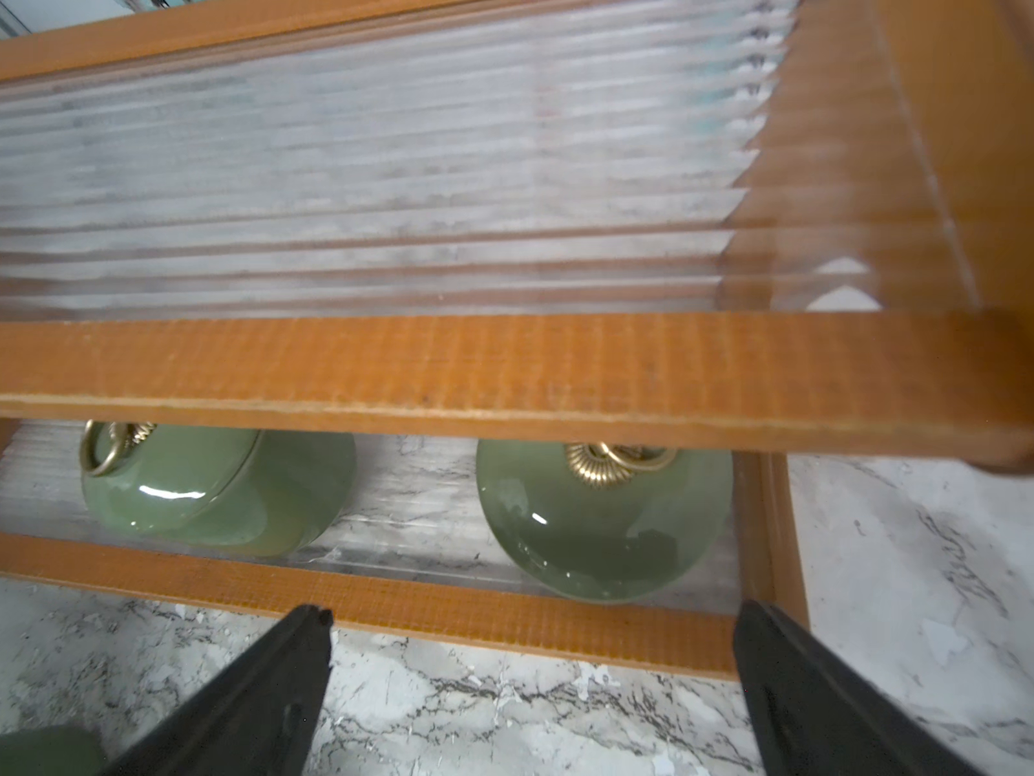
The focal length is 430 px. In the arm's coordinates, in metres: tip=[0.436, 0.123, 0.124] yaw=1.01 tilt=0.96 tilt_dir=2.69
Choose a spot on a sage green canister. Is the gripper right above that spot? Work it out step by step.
Sage green canister: pixel (245, 491)
Spot straight below the gripper: (558, 633)
Offset right in the picture ≈ -0.109 m
Offset up in the picture ≈ 0.042 m
Picture right, in the arm's axes = (cos(yaw), sin(yaw)) = (cos(1.01), sin(1.01)) = (0.532, 0.847)
Picture up, in the arm's axes = (-sin(yaw), cos(yaw)) = (-0.847, 0.532)
Move = offset right × picture right + offset up × picture up = -0.109 × (0.532, 0.847) + 0.042 × (-0.847, 0.532) = (-0.094, -0.070) m
New position = tip + move = (0.436, 0.123) + (-0.094, -0.070) = (0.342, 0.053) m
Length of the move = √((-0.094)² + (-0.070)²) = 0.117 m
Lined up (within 0.02 m)? 0.117 ≥ 0.02, so no
